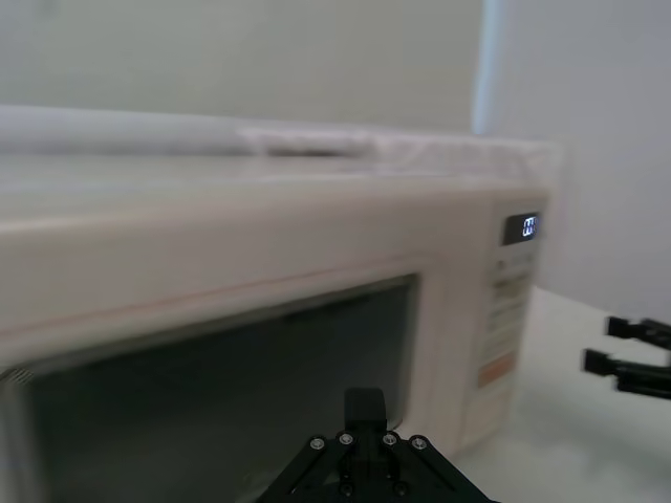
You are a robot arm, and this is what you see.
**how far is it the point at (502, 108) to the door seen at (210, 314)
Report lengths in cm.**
95.1 centimetres

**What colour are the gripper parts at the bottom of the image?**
The gripper parts at the bottom of the image are black.

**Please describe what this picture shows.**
The picture shows a slightly blurred close view of a pale microwave oven on a white surface, with black gripper parts visible at the bottom and right edges.

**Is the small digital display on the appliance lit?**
Yes, the small digital display is lit.

